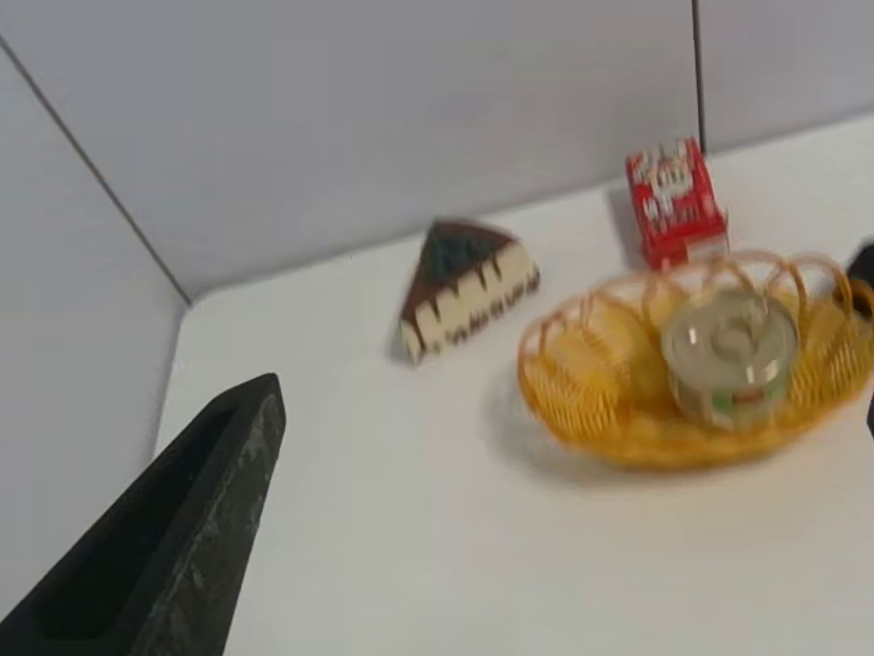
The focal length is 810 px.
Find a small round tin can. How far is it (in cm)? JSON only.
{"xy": [731, 339], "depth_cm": 39.7}
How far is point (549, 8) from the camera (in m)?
0.490
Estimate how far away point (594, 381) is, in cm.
43.3
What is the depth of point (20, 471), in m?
0.411
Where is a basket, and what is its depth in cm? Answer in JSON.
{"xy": [592, 367], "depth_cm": 43.6}
